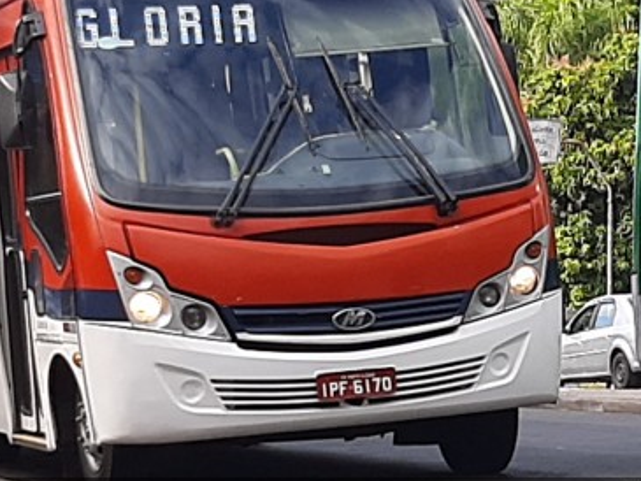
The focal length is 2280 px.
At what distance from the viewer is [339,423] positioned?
38.8 feet

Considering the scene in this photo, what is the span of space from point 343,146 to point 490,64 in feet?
3.65

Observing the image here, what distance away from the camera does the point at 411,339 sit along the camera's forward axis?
1187cm

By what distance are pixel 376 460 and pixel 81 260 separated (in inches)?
156

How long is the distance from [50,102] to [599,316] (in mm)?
24655

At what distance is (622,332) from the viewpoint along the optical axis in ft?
116

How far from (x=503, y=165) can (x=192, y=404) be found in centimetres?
217

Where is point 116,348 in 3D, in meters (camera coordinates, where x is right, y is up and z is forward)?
(-1.05, -0.56, 11.73)

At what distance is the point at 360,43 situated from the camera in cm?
1242

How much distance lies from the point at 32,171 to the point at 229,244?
1759mm

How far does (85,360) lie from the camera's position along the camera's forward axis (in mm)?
11927

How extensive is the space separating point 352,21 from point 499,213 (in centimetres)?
136

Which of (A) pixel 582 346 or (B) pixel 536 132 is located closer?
(B) pixel 536 132

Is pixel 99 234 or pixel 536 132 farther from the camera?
pixel 536 132

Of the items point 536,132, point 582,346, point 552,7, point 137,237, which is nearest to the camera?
point 137,237

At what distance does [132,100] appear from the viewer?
12.2 metres

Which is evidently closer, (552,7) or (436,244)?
(436,244)

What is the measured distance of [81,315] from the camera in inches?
468

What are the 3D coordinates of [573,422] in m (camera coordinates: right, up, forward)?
(2.32, -1.67, 21.02)

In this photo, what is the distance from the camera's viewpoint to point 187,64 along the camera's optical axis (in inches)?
481

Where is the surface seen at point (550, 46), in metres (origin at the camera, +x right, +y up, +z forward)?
(5.05, 4.27, 50.28)

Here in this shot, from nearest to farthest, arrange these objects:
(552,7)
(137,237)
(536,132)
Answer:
(137,237), (536,132), (552,7)

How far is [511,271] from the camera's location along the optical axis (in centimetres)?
1212
